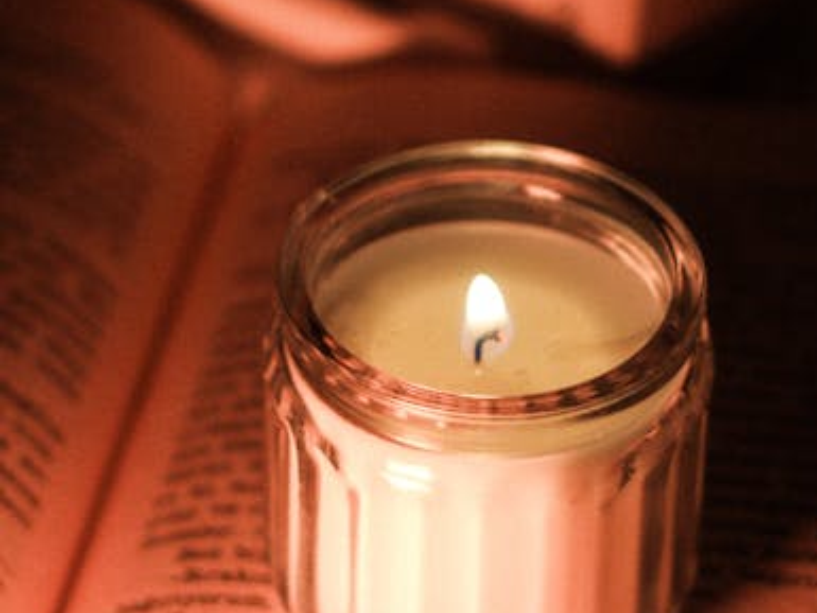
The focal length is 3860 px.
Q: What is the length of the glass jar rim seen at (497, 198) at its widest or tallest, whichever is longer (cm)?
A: 6 centimeters
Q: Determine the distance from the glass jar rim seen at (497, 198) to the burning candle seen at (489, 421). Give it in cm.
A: 6 centimeters
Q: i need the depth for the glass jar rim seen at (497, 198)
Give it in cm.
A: 54 centimeters
